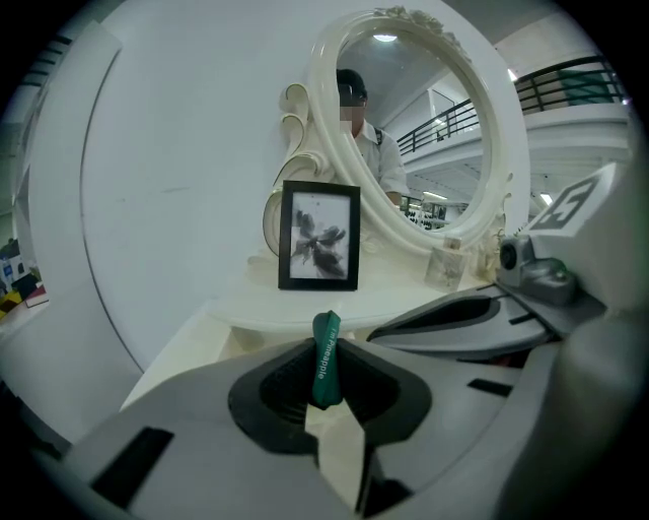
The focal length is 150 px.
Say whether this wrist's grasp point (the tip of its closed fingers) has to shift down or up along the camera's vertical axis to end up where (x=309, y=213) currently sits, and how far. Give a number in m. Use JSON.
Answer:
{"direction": "up", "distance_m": 0.121}

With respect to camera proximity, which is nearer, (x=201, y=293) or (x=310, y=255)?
(x=310, y=255)

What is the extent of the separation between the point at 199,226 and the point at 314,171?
0.277 metres

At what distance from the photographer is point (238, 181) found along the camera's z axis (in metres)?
0.256

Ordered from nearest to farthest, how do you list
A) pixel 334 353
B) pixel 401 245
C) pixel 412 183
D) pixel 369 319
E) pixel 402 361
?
pixel 402 361 < pixel 334 353 < pixel 369 319 < pixel 401 245 < pixel 412 183

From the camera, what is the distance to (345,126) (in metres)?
0.202

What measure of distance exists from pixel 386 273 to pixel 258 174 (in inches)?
12.80

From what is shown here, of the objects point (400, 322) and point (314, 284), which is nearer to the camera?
point (400, 322)

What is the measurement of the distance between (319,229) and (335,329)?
0.148 m

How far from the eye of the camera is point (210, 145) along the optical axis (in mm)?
228

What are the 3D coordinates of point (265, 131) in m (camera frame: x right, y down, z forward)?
(-0.108, -0.236, 0.220)

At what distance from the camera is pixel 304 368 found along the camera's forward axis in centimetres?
8.4

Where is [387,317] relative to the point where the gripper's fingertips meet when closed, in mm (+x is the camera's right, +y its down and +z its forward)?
(84, 29, 96)

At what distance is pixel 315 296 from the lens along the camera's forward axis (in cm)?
22.3

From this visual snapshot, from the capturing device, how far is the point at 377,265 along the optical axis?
0.309 m

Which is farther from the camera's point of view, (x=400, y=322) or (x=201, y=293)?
(x=201, y=293)

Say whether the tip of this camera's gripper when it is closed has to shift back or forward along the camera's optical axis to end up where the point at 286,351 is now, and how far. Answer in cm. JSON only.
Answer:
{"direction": "back", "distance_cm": 2.8}

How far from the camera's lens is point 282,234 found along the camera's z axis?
8.21 inches

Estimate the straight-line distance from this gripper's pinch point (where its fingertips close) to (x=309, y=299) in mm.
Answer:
111

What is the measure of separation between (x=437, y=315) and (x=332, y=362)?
0.082m

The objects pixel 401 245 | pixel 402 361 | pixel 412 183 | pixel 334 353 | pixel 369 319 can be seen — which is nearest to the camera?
pixel 402 361

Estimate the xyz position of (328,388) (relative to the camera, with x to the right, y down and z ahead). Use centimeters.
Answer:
(0.2, 8.7, 8.6)

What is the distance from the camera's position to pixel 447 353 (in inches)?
2.50

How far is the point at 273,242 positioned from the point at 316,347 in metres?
0.187

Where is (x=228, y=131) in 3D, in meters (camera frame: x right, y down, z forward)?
(-0.192, -0.260, 0.222)

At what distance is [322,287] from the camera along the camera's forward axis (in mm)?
220

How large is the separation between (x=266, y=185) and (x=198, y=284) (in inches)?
11.59
